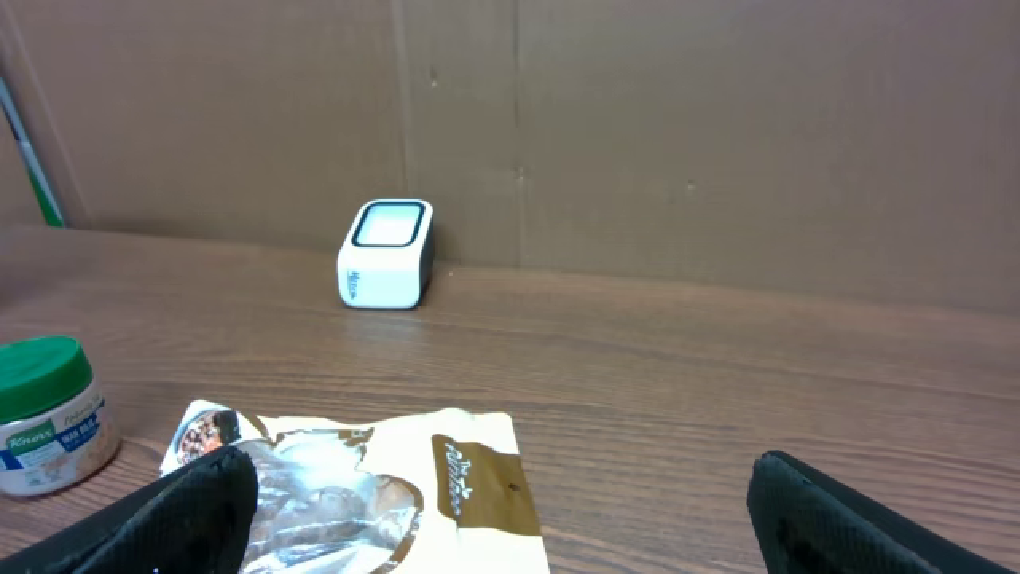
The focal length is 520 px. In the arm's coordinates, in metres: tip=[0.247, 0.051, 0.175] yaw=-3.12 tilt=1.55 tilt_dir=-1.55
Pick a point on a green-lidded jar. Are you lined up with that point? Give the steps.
Green-lidded jar: at (58, 429)
Spot straight below the gripper: below the image
Offset right in the image ≈ -0.285 m
Offset up in the image ≈ 0.178 m
Image right, in the arm's axes = (cos(yaw), sin(yaw)) = (cos(-3.12), sin(-3.12)) = (-1.000, -0.022)
Image up, in the arm's axes = (-sin(yaw), cos(yaw)) = (0.022, -1.000)
Move = offset right × image right + offset up × image up = -0.285 × (-1.000, -0.022) + 0.178 × (0.022, -1.000) = (0.289, -0.172) m
New position = tip + move = (0.247, 0.051) + (0.289, -0.172) = (0.536, -0.121) m
Length of the move = √(0.289² + (-0.172)²) = 0.336 m
Lined up (within 0.02 m)? 0.336 ≥ 0.02, so no
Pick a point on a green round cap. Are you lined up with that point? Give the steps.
Green round cap: at (43, 364)
Spot straight below the gripper: below the image
Offset right in the image ≈ -0.293 m
Offset up in the image ≈ 0.194 m
Image right, in the arm's axes = (cos(yaw), sin(yaw)) = (cos(-3.12), sin(-3.12)) = (-1.000, -0.022)
Image up, in the arm's axes = (-sin(yaw), cos(yaw)) = (0.022, -1.000)
Move = offset right × image right + offset up × image up = -0.293 × (-1.000, -0.022) + 0.194 × (0.022, -1.000) = (0.297, -0.188) m
New position = tip + move = (0.247, 0.051) + (0.297, -0.188) = (0.544, -0.137) m
Length of the move = √(0.297² + (-0.188)²) = 0.352 m
Lined up (within 0.02 m)? 0.352 ≥ 0.02, so no
